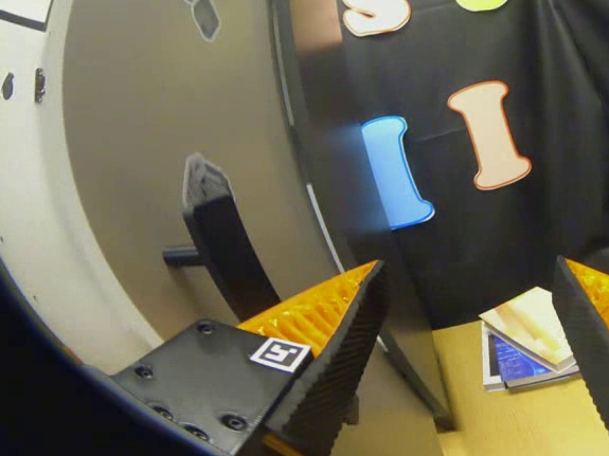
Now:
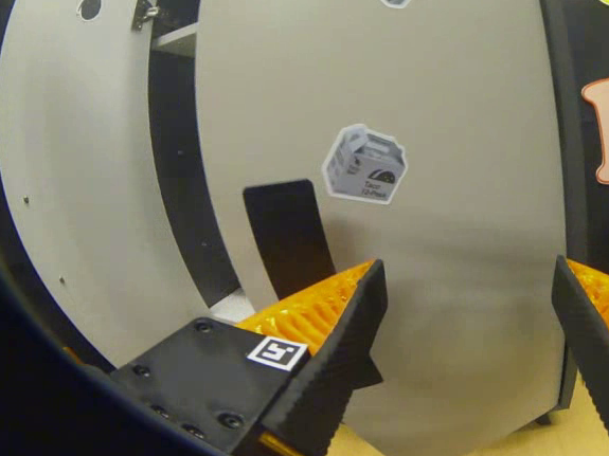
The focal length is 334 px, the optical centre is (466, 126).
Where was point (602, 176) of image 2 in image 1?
[480, 182]
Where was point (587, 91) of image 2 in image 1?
[453, 100]
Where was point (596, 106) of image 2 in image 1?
[464, 114]
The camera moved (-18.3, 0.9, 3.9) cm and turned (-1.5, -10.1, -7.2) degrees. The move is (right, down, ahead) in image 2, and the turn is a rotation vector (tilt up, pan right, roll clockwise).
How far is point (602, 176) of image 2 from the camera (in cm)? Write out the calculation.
Same point in image 1: (480, 182)
Lens distortion: too large to triangulate
Estimated depth ≈ 79.1 cm
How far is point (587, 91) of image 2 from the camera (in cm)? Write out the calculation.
Same point in image 1: (453, 100)
Lens distortion: too large to triangulate
Estimated depth ≈ 80.1 cm
